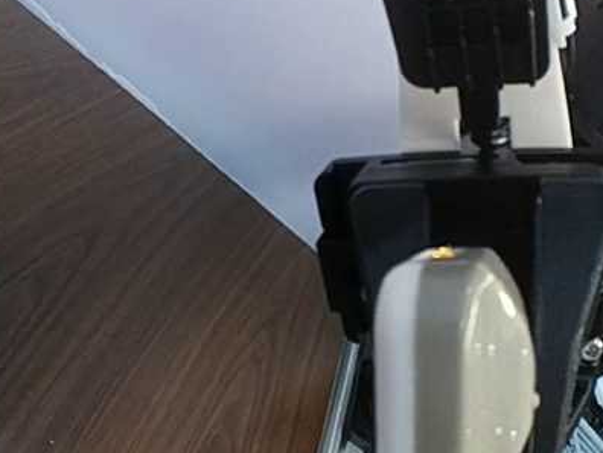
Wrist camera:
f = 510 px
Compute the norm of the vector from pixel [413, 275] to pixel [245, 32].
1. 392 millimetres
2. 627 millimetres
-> 2. 627 millimetres
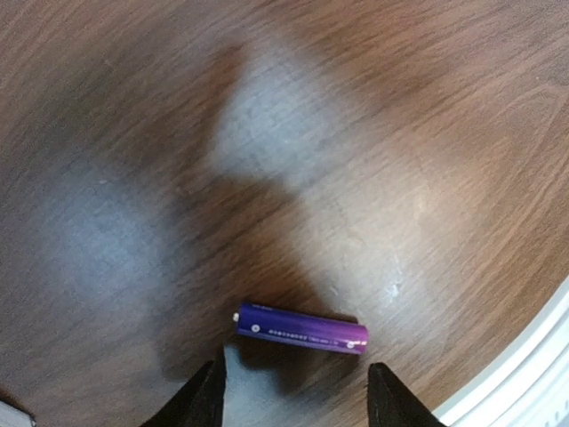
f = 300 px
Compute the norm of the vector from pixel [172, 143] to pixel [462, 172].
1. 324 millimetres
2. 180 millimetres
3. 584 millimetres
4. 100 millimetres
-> 4. 100 millimetres
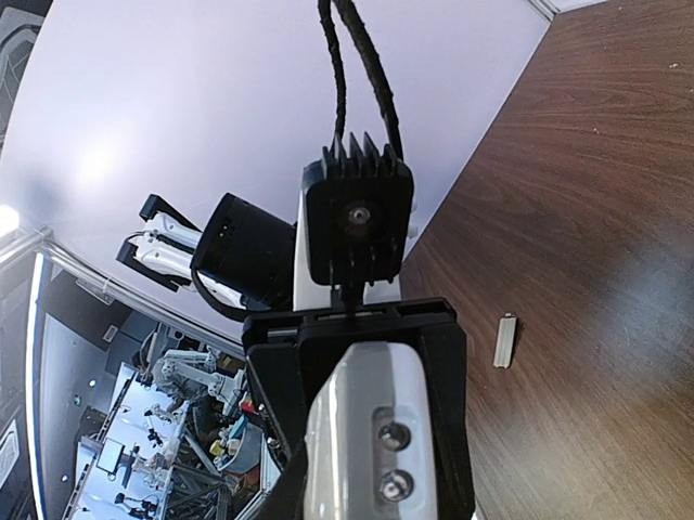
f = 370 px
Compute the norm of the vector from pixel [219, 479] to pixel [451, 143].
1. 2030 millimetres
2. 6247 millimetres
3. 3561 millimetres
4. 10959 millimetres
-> 3. 3561 millimetres
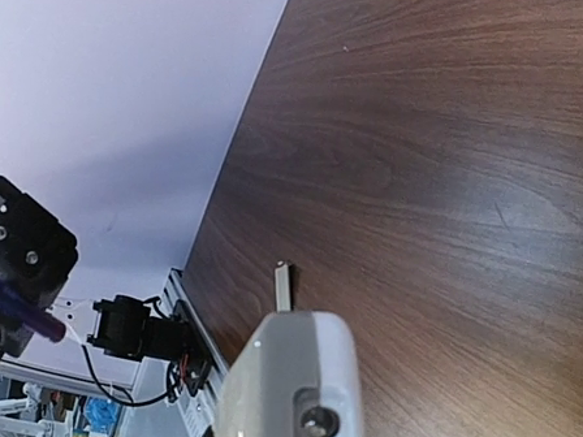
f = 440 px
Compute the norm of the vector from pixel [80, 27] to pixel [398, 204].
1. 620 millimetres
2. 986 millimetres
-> 1. 620 millimetres
